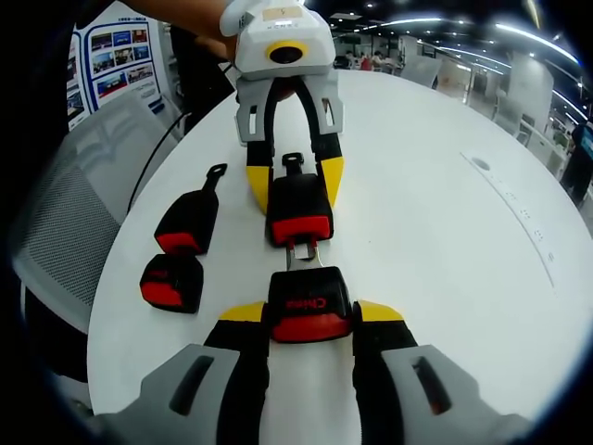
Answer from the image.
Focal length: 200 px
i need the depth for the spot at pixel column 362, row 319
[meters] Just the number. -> 0.083
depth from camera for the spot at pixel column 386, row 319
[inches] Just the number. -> 3.1
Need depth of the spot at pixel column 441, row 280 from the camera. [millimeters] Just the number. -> 123
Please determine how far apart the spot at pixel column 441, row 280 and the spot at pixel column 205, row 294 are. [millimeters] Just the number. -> 188
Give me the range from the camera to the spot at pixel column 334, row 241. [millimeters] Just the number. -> 161
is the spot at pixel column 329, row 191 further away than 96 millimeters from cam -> Yes
